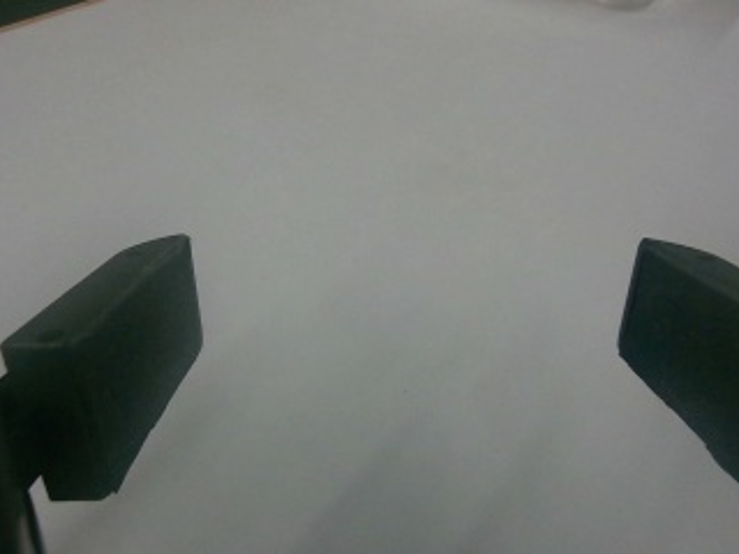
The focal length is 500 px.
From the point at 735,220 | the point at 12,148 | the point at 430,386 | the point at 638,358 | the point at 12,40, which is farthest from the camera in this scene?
the point at 12,40

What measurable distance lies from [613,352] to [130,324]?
0.145 meters

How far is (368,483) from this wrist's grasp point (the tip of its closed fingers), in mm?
67

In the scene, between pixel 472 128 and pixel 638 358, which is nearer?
pixel 638 358

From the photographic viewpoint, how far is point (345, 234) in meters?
0.203

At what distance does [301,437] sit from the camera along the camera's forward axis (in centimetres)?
14.5

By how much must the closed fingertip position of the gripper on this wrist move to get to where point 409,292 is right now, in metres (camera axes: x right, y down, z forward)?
(0.008, 0.010, 0.074)

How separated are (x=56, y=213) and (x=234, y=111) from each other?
0.103 meters

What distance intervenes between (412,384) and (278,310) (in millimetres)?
55

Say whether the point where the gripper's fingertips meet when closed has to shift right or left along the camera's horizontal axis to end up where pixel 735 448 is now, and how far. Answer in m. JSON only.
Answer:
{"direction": "right", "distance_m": 0.048}

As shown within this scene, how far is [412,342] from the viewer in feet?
0.545

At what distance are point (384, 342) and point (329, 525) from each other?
59 mm

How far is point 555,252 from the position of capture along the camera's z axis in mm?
194

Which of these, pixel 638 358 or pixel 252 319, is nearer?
pixel 638 358

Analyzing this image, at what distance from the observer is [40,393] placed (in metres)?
0.066

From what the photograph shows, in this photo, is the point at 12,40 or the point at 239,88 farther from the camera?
the point at 12,40

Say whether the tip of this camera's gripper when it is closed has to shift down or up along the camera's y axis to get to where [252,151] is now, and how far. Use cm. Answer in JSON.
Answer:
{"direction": "up", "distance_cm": 5.7}

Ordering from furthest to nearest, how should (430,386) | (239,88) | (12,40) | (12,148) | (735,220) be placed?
(12,40)
(239,88)
(12,148)
(735,220)
(430,386)

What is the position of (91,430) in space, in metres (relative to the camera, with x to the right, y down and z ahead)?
(-0.038, 0.021, 0.068)

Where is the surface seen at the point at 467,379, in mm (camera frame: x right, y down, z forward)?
(31, 32, 156)

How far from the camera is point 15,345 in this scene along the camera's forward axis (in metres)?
0.066

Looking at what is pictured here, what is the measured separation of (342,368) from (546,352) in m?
0.066

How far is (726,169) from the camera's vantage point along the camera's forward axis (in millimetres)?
228

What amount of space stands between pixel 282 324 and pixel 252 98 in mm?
163

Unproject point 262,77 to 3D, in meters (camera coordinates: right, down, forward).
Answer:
(-0.064, -0.119, 0.298)

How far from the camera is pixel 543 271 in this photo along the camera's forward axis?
18.7 centimetres

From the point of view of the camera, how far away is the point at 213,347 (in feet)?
0.548
